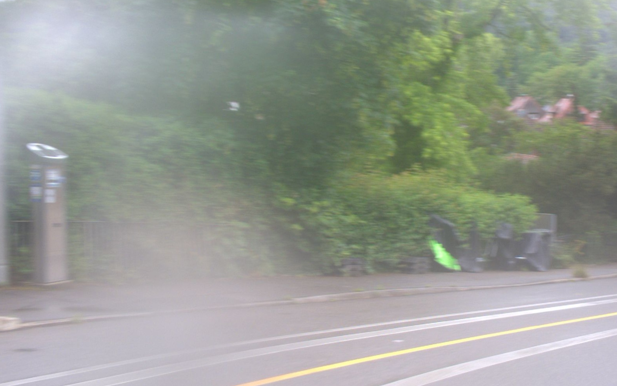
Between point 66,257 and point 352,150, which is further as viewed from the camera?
point 352,150

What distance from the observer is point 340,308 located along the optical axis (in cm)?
1754

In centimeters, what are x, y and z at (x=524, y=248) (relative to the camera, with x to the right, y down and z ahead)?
(500, 127, 3107)

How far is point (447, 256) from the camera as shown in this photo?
2763 cm

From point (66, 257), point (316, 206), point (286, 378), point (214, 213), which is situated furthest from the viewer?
point (316, 206)

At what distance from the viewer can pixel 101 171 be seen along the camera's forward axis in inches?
725

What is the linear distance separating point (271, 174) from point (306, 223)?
134 centimetres

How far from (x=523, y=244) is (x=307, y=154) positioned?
970 centimetres

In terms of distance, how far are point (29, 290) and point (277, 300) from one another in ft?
11.0

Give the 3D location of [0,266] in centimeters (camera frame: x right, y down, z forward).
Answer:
(-379, 90, 1659)

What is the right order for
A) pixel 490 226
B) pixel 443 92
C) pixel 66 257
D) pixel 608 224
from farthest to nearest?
pixel 608 224, pixel 443 92, pixel 490 226, pixel 66 257

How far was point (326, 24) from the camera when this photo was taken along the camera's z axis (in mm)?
21377

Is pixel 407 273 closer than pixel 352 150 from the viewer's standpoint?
No

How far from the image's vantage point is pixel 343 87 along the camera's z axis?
2291cm

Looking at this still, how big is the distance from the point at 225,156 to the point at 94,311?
6462 mm

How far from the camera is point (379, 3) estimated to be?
73.4 ft

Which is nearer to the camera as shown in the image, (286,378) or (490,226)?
(286,378)

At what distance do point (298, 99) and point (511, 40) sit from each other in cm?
1624

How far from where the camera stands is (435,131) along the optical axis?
32.5 meters

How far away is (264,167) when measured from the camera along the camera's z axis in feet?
71.7

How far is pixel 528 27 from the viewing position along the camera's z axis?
125ft

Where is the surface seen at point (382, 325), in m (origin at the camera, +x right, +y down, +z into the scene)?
(0.85, 1.50, 15.36)

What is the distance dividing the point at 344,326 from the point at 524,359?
303 cm
